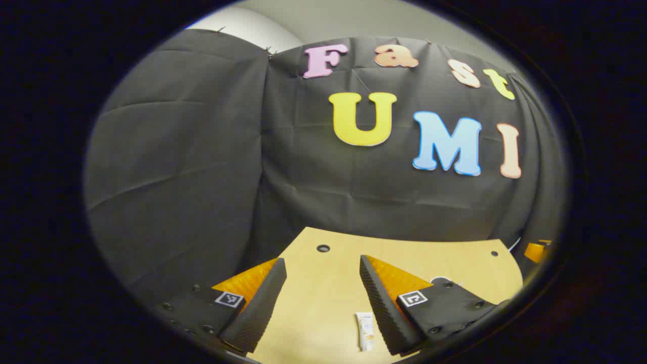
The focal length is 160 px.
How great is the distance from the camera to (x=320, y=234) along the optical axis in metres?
0.808

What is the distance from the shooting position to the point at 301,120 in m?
1.009

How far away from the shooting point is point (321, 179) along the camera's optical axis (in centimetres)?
101.1

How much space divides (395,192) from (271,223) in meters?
0.934

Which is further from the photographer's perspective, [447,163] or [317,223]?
[317,223]

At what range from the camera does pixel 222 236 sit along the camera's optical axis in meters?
0.867

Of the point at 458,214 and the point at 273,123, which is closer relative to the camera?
the point at 458,214

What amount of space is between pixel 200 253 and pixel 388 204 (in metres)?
1.196

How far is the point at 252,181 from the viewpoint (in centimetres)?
111.0

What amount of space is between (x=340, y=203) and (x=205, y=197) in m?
0.820

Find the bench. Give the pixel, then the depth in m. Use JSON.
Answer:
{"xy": [323, 293], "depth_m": 0.418}

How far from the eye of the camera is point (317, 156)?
99.5cm

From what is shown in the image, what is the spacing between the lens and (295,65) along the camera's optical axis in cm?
91.4

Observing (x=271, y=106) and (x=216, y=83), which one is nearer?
(x=216, y=83)

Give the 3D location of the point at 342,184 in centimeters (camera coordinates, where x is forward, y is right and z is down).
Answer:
(96.2, 11.1, 0.2)

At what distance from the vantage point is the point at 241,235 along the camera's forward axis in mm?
1025

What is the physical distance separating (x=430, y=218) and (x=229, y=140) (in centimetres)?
132.1

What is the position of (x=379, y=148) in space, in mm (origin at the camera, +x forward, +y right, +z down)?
(848, 314, -230)
